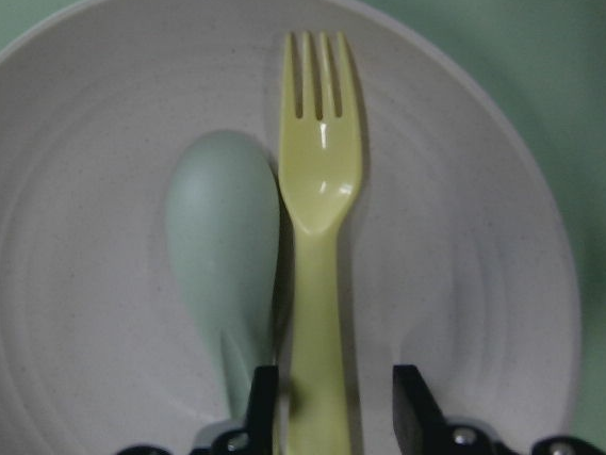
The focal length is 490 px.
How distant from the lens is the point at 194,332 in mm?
165

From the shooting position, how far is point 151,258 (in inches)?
6.44

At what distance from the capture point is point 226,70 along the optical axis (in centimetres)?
15.1

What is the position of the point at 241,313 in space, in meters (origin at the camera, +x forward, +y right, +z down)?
(0.149, -0.019, 0.026)

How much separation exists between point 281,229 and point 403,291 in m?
0.043

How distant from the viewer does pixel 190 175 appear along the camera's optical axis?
0.145 meters

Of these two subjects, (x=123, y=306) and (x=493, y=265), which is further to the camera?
(x=123, y=306)

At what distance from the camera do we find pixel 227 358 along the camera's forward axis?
0.152 meters

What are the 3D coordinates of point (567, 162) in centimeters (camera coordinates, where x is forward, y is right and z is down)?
(15.0, 8.0, -2.0)

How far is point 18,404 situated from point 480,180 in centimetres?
16.8

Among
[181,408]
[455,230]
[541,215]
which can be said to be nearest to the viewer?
[541,215]

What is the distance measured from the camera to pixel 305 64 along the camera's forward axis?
0.469 ft

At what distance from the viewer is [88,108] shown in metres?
0.154

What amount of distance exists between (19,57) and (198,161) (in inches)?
2.25

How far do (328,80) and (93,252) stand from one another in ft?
0.312

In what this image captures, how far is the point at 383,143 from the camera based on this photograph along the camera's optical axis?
0.149 m

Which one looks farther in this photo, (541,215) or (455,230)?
(455,230)

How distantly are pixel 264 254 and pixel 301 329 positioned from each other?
1.01 inches

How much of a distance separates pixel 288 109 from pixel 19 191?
0.091 meters

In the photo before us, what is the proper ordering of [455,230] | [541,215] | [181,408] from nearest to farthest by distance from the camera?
[541,215] < [455,230] < [181,408]

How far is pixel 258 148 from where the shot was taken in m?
0.152

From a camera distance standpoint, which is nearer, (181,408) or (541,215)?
(541,215)

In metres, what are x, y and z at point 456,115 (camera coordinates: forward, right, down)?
(0.132, 0.041, -0.030)
